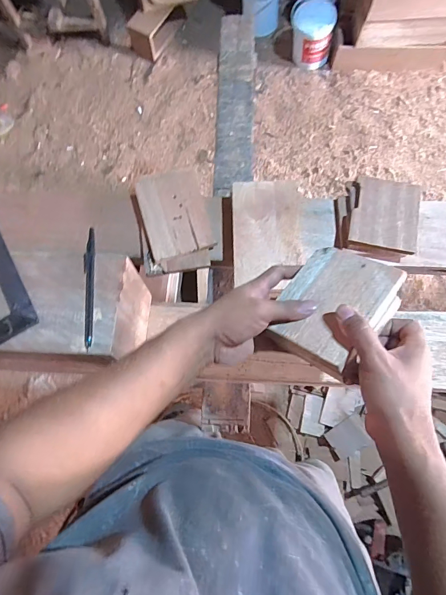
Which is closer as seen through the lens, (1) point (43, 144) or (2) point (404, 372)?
(2) point (404, 372)

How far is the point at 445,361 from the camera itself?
0.545 m

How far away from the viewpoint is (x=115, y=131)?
1.654 meters

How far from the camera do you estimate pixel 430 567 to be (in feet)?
1.014

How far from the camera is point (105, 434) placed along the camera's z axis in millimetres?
339

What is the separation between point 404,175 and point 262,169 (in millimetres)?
598

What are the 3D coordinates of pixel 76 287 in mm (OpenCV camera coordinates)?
(-180, -12, 442)

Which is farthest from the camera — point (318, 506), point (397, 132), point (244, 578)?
point (397, 132)

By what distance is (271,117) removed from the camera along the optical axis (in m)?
1.626

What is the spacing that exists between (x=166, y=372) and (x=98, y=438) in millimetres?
87

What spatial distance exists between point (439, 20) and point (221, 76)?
127.0cm

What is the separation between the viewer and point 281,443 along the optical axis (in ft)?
4.079

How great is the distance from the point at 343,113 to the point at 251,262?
1.363 metres

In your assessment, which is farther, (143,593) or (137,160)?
(137,160)

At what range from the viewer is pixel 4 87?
1670 mm

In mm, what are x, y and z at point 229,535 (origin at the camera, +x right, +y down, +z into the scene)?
(5, 177, 269)

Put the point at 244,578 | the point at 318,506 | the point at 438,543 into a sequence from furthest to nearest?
the point at 318,506, the point at 438,543, the point at 244,578

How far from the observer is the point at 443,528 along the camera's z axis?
30.4 centimetres

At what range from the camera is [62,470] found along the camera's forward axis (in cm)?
32.1

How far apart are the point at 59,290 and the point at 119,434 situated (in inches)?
7.73

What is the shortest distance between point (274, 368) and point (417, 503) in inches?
10.36

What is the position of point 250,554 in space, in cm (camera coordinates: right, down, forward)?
(1.9, 18.3, 25.8)

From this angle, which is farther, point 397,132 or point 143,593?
point 397,132
